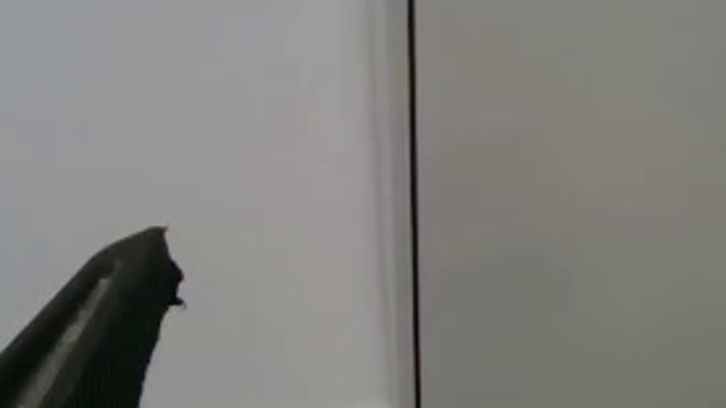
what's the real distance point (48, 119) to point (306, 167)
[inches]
7.1 in

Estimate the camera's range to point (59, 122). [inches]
24.6 in

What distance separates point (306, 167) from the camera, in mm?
644 mm

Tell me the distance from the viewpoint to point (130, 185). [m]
0.648 m

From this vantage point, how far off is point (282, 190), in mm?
653 mm

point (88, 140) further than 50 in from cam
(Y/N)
N

